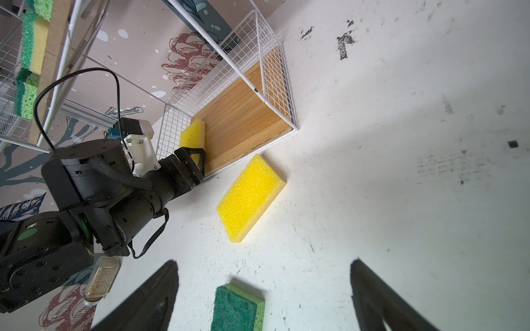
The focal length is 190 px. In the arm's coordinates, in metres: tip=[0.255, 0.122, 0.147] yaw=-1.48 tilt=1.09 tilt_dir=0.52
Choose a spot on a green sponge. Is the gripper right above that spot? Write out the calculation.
Green sponge: at (238, 308)
Spot straight below the gripper: (345, 265)
Error right in the picture ≈ -0.133 m
Error up in the picture ≈ -0.044 m
Picture right, in the arm's axes = (cos(yaw), sin(yaw)) = (cos(-1.48), sin(-1.48)) = (0.091, -0.996)
Picture up, in the arm's axes = (-sin(yaw), cos(yaw)) = (0.996, 0.091)
Move = error right × picture right + error up × picture up = -0.133 × (0.091, -0.996) + (-0.044) × (0.996, 0.091) = (-0.056, 0.128) m
Target = tip + move = (0.255, 0.122) + (-0.056, 0.128) = (0.199, 0.250) m
Distance to move = √((-0.056)² + 0.128²) = 0.140 m
Lined up (within 0.02 m)? 0.140 ≥ 0.02, so no
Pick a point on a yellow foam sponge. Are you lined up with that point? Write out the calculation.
Yellow foam sponge: at (251, 194)
Spot straight below the gripper: (345, 265)
Error right in the picture ≈ -0.112 m
Error up in the picture ≈ 0.087 m
Picture right, in the arm's axes = (cos(yaw), sin(yaw)) = (cos(-1.48), sin(-1.48)) = (0.091, -0.996)
Picture up, in the arm's axes = (-sin(yaw), cos(yaw)) = (0.996, 0.091)
Move = error right × picture right + error up × picture up = -0.112 × (0.091, -0.996) + 0.087 × (0.996, 0.091) = (0.076, 0.119) m
Target = tip + move = (0.255, 0.122) + (0.076, 0.119) = (0.331, 0.241) m
Distance to move = √(0.076² + 0.119²) = 0.141 m
Lined up (within 0.02 m)? 0.141 ≥ 0.02, so no
